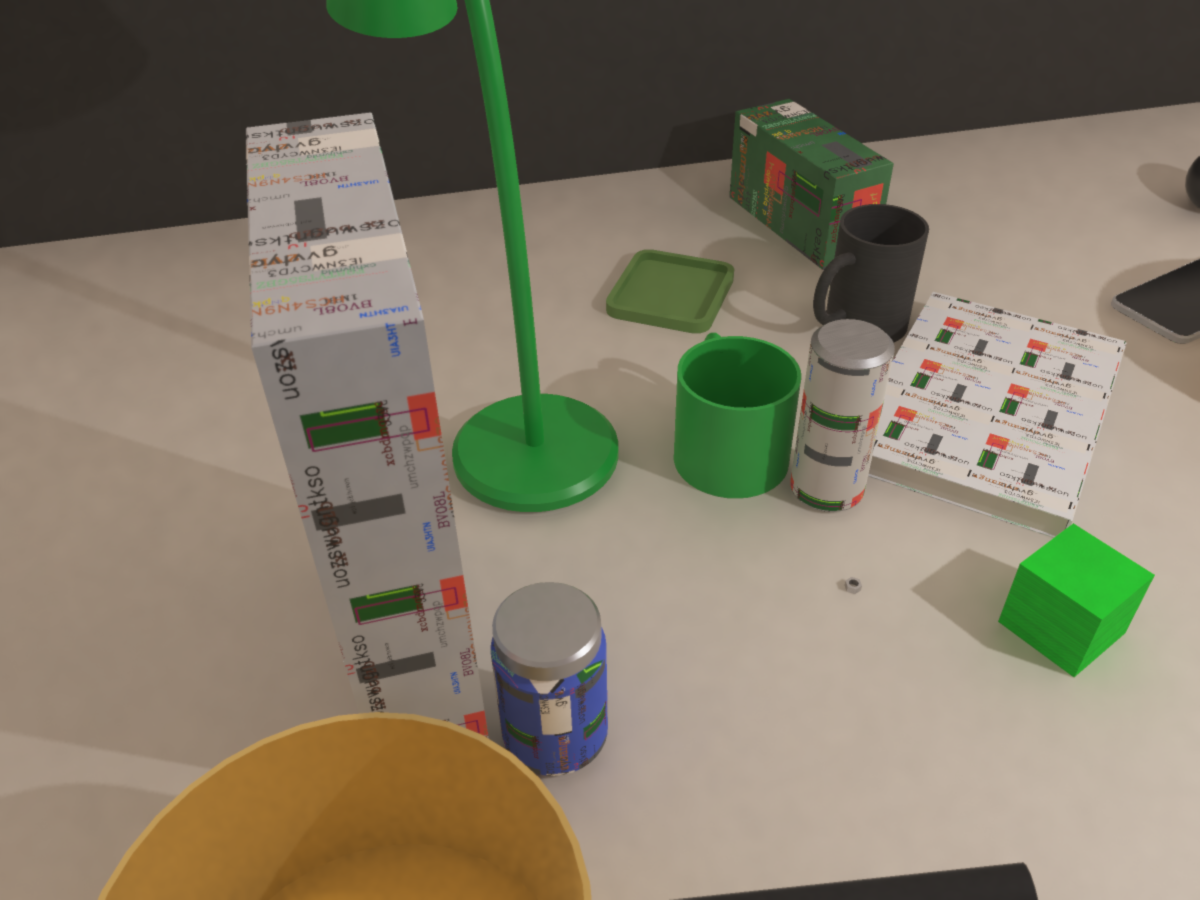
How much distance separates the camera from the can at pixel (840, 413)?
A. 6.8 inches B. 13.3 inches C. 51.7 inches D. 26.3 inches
D
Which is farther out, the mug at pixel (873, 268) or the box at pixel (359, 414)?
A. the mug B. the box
A
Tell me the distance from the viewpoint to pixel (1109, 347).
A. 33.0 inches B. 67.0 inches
A
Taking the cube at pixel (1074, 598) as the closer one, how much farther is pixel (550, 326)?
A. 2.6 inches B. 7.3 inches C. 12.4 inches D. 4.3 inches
C
